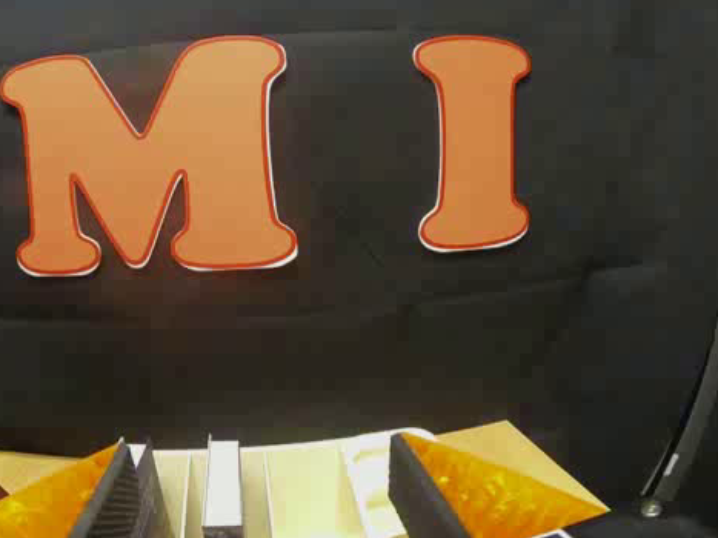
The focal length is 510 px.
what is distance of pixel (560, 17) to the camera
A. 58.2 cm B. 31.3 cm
A
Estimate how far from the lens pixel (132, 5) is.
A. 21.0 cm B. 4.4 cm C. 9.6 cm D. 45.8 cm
D
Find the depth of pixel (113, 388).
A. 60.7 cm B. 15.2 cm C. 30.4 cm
A
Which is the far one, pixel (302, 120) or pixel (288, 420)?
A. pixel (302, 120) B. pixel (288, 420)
B
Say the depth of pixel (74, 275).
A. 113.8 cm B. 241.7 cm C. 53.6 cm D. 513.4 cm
C
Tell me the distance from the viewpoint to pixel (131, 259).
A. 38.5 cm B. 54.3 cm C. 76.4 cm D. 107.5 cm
B
